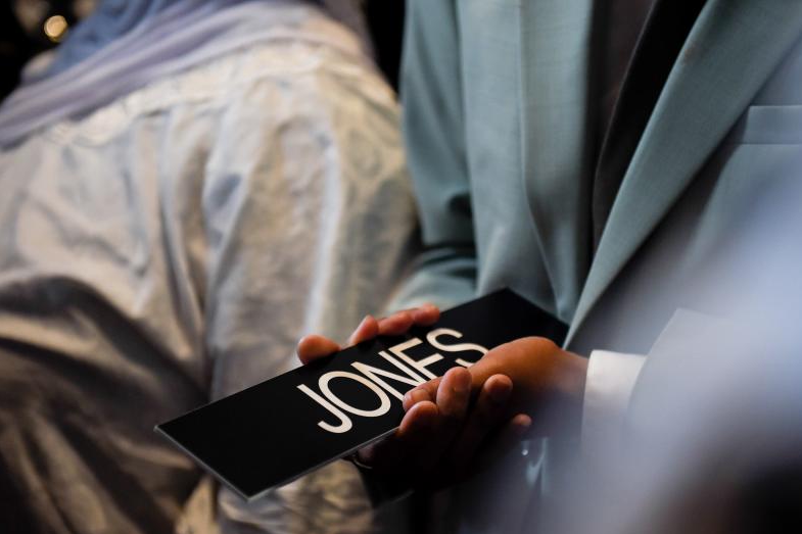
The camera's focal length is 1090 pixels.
So how far away from us is the black nameplate at (343, 397) in this picture?
[A] 37.9 centimetres [B] 26.6 centimetres [C] 54.0 centimetres [D] 77.0 centimetres
Answer: [D] 77.0 centimetres
